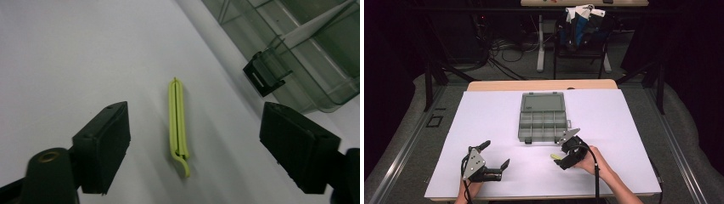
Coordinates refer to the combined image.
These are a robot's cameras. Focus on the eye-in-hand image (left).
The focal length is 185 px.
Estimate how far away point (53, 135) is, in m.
0.130
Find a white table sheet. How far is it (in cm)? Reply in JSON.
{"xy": [64, 51], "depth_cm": 14.8}
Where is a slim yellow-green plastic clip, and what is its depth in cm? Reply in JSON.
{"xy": [179, 121], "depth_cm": 12.2}
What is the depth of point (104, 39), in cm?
15.3
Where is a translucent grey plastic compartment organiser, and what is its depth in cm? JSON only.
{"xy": [306, 47], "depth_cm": 15.5}
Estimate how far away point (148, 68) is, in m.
0.146
